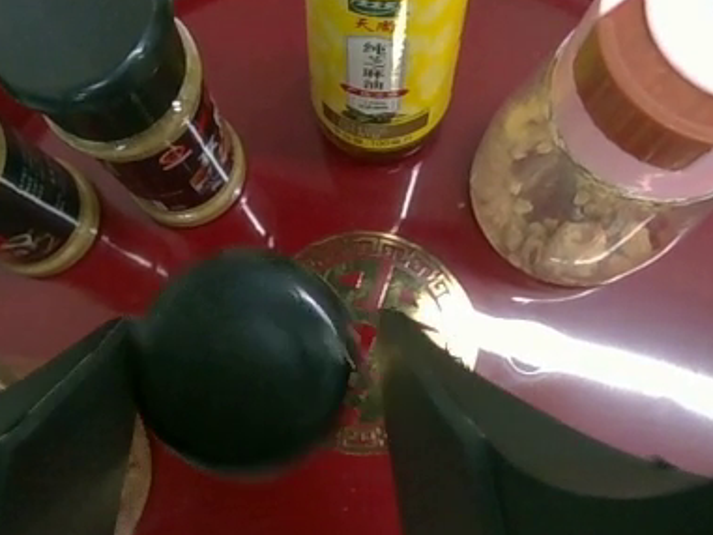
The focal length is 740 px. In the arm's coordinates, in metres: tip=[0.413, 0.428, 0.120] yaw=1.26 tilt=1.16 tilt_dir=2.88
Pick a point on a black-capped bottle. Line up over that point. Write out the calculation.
Black-capped bottle: pixel (242, 376)
Spot straight below the gripper: (257, 331)
Offset right in the picture ≈ 0.000 m
Offset up in the picture ≈ -0.010 m
Picture right, in the arm's axes = (cos(yaw), sin(yaw)) = (cos(1.26), sin(1.26)) = (0.306, 0.952)
Picture up, in the arm's axes = (-sin(yaw), cos(yaw)) = (-0.952, 0.306)
Move = offset right × picture right + offset up × picture up = 0.000 × (0.306, 0.952) + (-0.010) × (-0.952, 0.306) = (0.010, -0.003) m
Goal = tip + move = (0.413, 0.428) + (0.010, -0.003) = (0.423, 0.425) m
Distance to move = √(0.010² + (-0.003)²) = 0.010 m
Lined up before moving (within 0.02 m)? 0.010 < 0.02, so yes
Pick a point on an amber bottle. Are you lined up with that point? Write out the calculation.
Amber bottle: pixel (392, 25)
Spot straight below the gripper: (257, 331)
Offset right in the picture ≈ 0.030 m
Offset up in the picture ≈ 0.065 m
Picture right, in the arm's axes = (cos(yaw), sin(yaw)) = (cos(1.26), sin(1.26)) = (0.306, 0.952)
Picture up, in the arm's axes = (-sin(yaw), cos(yaw)) = (-0.952, 0.306)
Move = offset right × picture right + offset up × picture up = 0.030 × (0.306, 0.952) + 0.065 × (-0.952, 0.306) = (-0.053, 0.048) m
Goal = tip + move = (0.413, 0.428) + (-0.053, 0.048) = (0.360, 0.476) m
Distance to move = √((-0.053)² + 0.048²) = 0.072 m
Lined up (within 0.02 m)? 0.072 ≥ 0.02, so no
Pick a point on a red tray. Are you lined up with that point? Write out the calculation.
Red tray: pixel (597, 408)
Spot straight below the gripper: (257, 331)
Offset right in the picture ≈ 0.090 m
Offset up in the picture ≈ -0.012 m
Picture right, in the arm's axes = (cos(yaw), sin(yaw)) = (cos(1.26), sin(1.26)) = (0.306, 0.952)
Picture up, in the arm's axes = (-sin(yaw), cos(yaw)) = (-0.952, 0.306)
Move = offset right × picture right + offset up × picture up = 0.090 × (0.306, 0.952) + (-0.012) × (-0.952, 0.306) = (0.039, 0.082) m
Goal = tip + move = (0.413, 0.428) + (0.039, 0.082) = (0.452, 0.510) m
Distance to move = √(0.039² + 0.082²) = 0.091 m
Lined up (within 0.02 m)? 0.091 ≥ 0.02, so no
